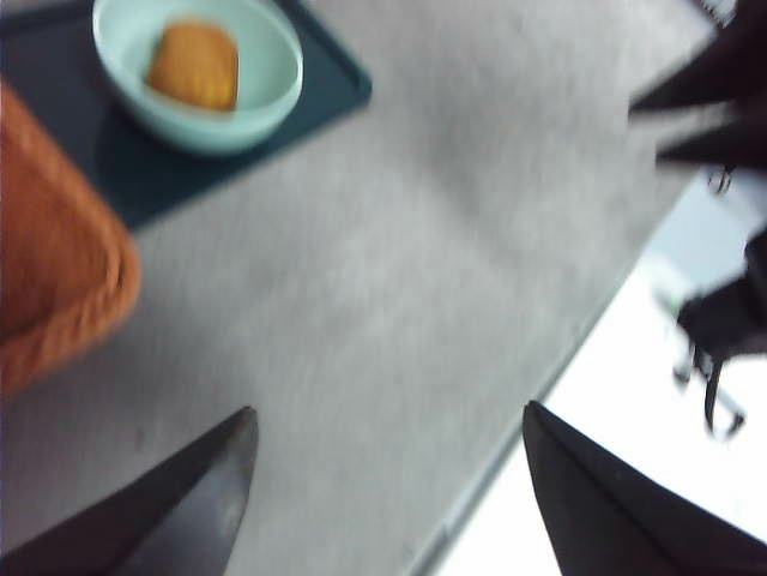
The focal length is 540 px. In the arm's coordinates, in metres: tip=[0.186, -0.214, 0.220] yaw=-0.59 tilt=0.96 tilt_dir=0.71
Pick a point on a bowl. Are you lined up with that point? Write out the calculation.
Bowl: pixel (128, 27)
Going straight down, the gripper lands at: (255, 539)
Error right in the picture ≈ -0.125 m
Error up in the picture ≈ 0.287 m
Picture right, in the arm's axes = (cos(yaw), sin(yaw)) = (cos(-0.59), sin(-0.59)) = (0.831, -0.556)
Picture up, in the arm's axes = (-sin(yaw), cos(yaw)) = (0.556, 0.831)
Move = error right * picture right + error up * picture up = -0.125 * (0.831, -0.556) + 0.287 * (0.556, 0.831) = (0.056, 0.308) m
Target = tip + move = (0.186, -0.214) + (0.056, 0.308) = (0.242, 0.094) m
Distance to move = sqrt(0.056^2 + 0.308^2) = 0.313 m
Lined up (within 0.02 m)? 0.313 >= 0.02, so no
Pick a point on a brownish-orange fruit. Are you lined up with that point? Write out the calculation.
Brownish-orange fruit: pixel (195, 66)
Going straight down, the gripper lands at: (255, 539)
Error right in the picture ≈ -0.079 m
Error up in the picture ≈ 0.262 m
Picture right, in the arm's axes = (cos(yaw), sin(yaw)) = (cos(-0.59), sin(-0.59)) = (0.831, -0.556)
Picture up, in the arm's axes = (-sin(yaw), cos(yaw)) = (0.556, 0.831)
Move = error right * picture right + error up * picture up = -0.079 * (0.831, -0.556) + 0.262 * (0.556, 0.831) = (0.080, 0.262) m
Target = tip + move = (0.186, -0.214) + (0.080, 0.262) = (0.266, 0.048) m
Distance to move = sqrt(0.080^2 + 0.262^2) = 0.274 m
Lined up (within 0.02 m)? 0.274 >= 0.02, so no
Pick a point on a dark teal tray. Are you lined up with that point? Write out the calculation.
Dark teal tray: pixel (49, 60)
Going straight down, the gripper lands at: (255, 539)
Error right in the picture ≈ -0.168 m
Error up in the picture ≈ 0.269 m
Picture right, in the arm's axes = (cos(yaw), sin(yaw)) = (cos(-0.59), sin(-0.59)) = (0.831, -0.556)
Picture up, in the arm's axes = (-sin(yaw), cos(yaw)) = (0.556, 0.831)
Move = error right * picture right + error up * picture up = -0.168 * (0.831, -0.556) + 0.269 * (0.556, 0.831) = (0.010, 0.317) m
Target = tip + move = (0.186, -0.214) + (0.010, 0.317) = (0.196, 0.103) m
Distance to move = sqrt(0.010^2 + 0.317^2) = 0.317 m
Lined up (within 0.02 m)? 0.317 >= 0.02, so no
